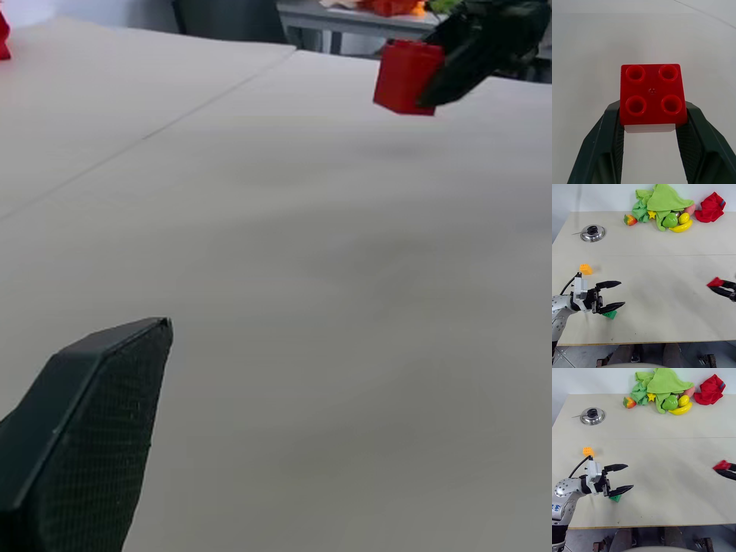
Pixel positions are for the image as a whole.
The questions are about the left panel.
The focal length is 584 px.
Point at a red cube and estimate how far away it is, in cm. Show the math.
Pixel: (407, 74)
Edges: (379, 72), (429, 81)
Size in pixels = sqrt((429 - 379)^2 + (81 - 72)^2) = 51 px
Physical size ≈ 3.3 cm
Depth = focal length * physical size / size in pixels = 584 * 3.3 / 51 = 37.8 cm
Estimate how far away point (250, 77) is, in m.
0.704
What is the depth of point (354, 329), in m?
0.286
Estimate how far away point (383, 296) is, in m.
0.313
